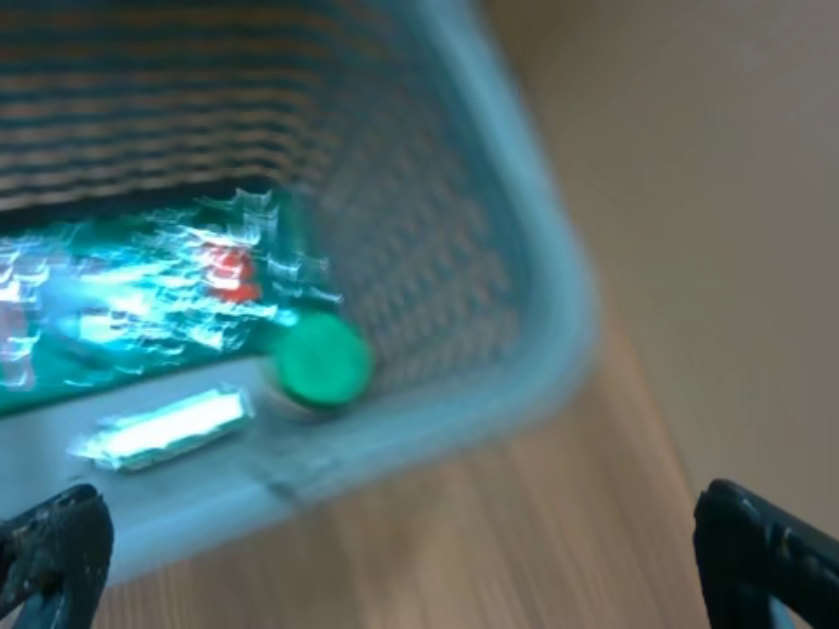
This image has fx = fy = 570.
Q1. the green round cap how wide
A1. 6.7 cm.

Q2. Length of the straight line joining the green round cap at (320, 355) and the green packet at (60, 311)?
A2. 19.6 cm.

Q3. Compute the depth of the green round cap in camera coordinates.
A3. 40.2 cm.

